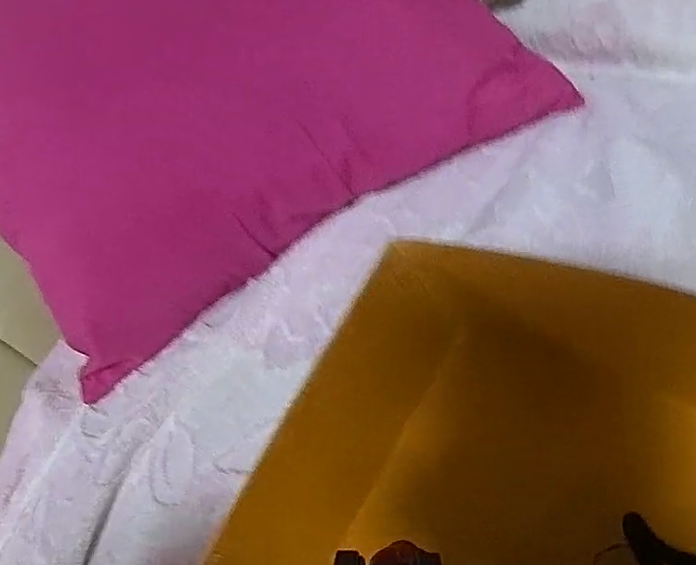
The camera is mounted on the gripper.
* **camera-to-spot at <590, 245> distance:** 0.251 m.
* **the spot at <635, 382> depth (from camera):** 0.180 m.
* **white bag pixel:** Not visible.
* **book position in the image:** Not in frame.
